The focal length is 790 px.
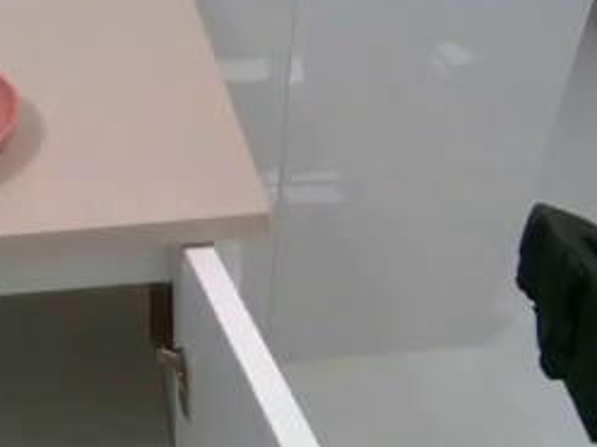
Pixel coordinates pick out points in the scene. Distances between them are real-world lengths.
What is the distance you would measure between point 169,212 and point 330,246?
872mm

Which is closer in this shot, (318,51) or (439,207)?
(318,51)

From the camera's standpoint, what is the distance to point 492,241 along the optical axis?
1382mm

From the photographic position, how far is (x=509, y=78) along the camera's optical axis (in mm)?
1169

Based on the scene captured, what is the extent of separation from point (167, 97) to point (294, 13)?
1.713 ft

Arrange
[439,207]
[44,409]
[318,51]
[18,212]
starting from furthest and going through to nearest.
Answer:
[439,207], [318,51], [44,409], [18,212]

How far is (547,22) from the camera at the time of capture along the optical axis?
112.2cm

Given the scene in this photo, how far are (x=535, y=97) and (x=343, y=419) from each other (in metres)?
0.551

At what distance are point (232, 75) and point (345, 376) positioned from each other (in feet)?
1.705

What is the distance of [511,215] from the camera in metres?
1.349

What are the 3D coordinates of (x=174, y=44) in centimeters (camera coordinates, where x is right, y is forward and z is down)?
(-9.9, 61.0, -14.0)

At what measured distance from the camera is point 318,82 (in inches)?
43.28

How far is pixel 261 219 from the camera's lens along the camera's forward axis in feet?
1.458

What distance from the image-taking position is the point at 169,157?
48.3 cm

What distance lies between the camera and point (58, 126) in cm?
50.6

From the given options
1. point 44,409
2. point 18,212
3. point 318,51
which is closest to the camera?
point 18,212

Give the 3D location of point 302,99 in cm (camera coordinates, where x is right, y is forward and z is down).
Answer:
(-0.1, 111.0, -17.1)

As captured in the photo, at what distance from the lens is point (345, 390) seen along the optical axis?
125.8 cm

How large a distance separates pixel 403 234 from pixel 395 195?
8.6 centimetres

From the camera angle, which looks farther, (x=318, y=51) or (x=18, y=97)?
(x=318, y=51)

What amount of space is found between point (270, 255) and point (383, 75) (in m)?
0.334

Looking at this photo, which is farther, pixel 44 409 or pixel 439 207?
pixel 439 207

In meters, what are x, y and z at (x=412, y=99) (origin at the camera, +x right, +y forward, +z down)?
(0.154, 1.156, -0.174)
